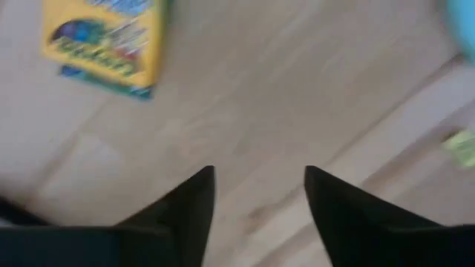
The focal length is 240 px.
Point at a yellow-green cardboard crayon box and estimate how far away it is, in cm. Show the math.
Pixel: (102, 33)
Edges: (41, 44), (162, 44)
Span in pixels = 162 − 41 = 121 px
Actual span ≈ 7.7 cm
Depth = focal length × actual span / span in pixels = 240 × 7.7 / 121 = 15.3 cm
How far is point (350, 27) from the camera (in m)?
0.19
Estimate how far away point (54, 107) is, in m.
0.20
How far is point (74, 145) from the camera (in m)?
0.22
